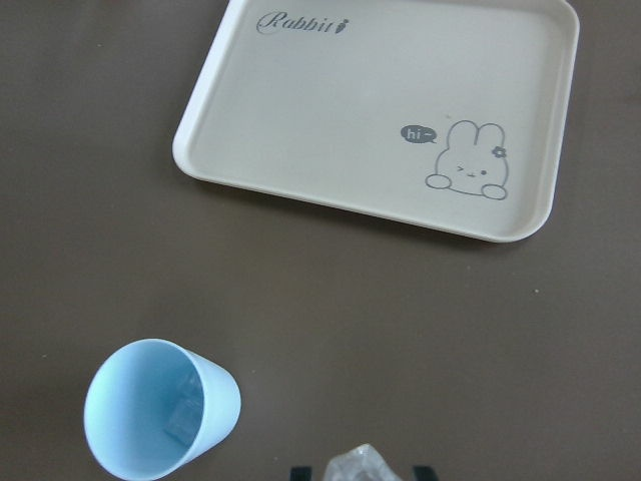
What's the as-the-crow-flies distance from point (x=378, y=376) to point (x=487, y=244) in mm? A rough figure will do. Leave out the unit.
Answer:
124
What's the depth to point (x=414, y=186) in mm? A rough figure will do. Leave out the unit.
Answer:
361
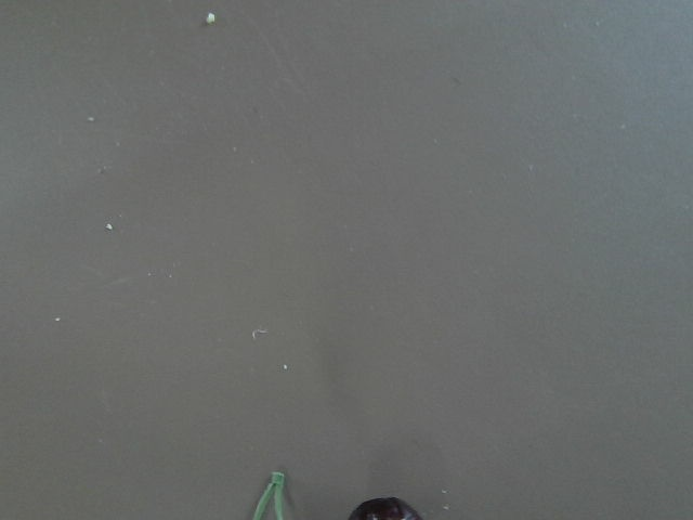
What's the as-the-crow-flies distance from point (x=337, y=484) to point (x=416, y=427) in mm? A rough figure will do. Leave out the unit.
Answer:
36
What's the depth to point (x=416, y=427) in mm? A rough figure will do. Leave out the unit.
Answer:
189
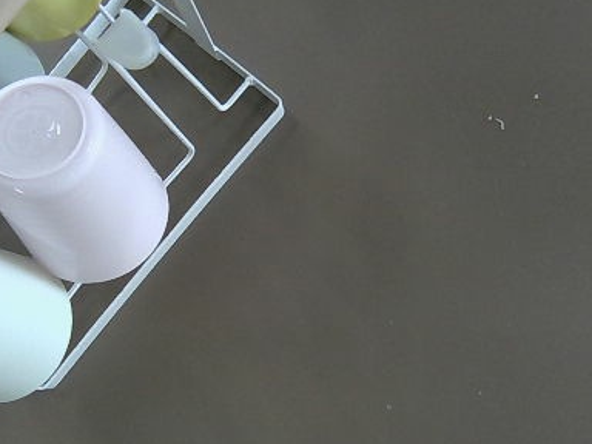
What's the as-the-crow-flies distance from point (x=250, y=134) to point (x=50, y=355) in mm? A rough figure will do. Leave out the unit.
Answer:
184
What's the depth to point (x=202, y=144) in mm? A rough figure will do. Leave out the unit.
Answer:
446
